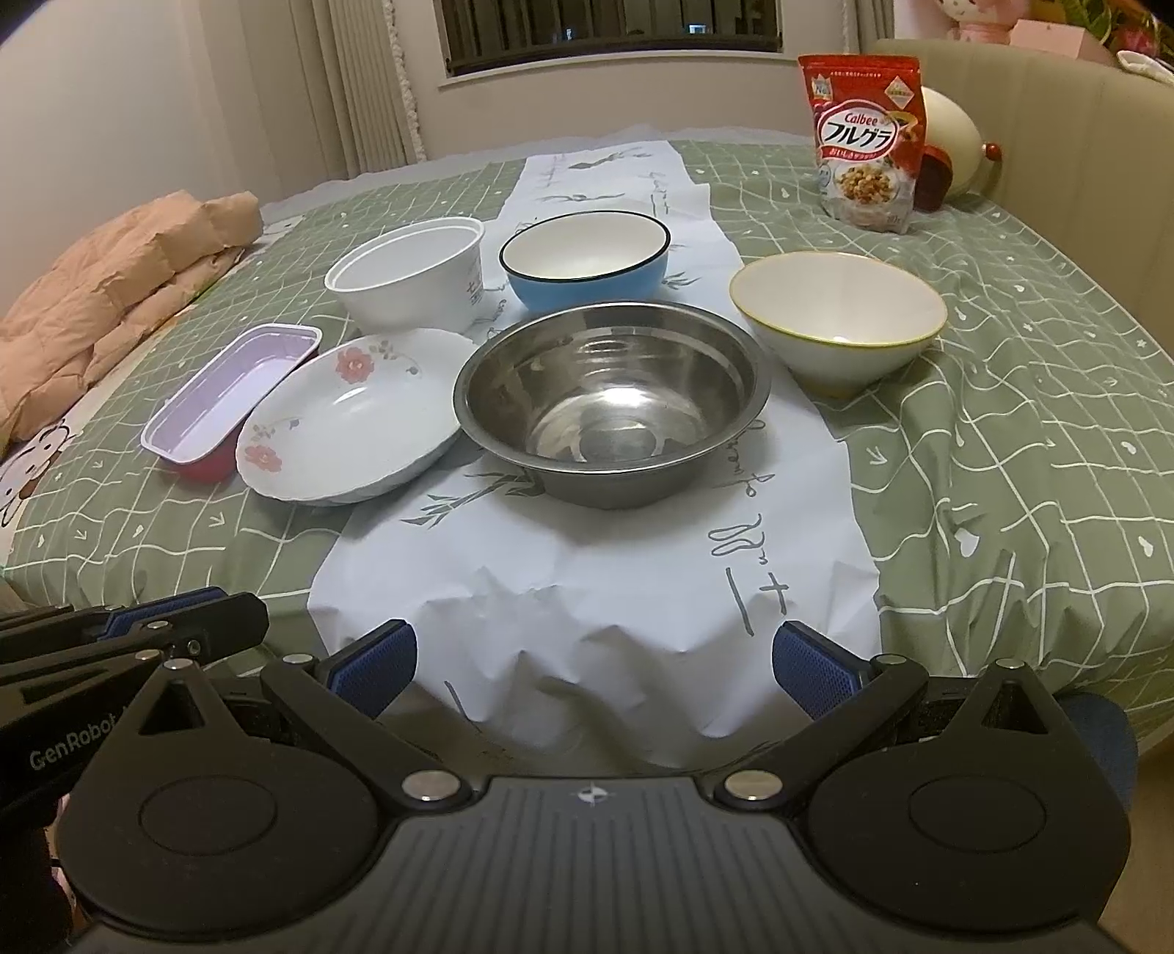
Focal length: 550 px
distance from camera to the white cloth at column 585, row 641, in centimeters? No need to be exact. 23
How much is the width of the bowl at column 609, row 402, in centimeters? No need to be exact. 16
distance from the plate at column 360, row 419 to the white cloth at column 585, row 641, in centimeters? No need to be exact. 26
Where along the depth axis is the red cereal bag at column 866, row 100, counting from the camera, in centimeters? No need to be exact. 52
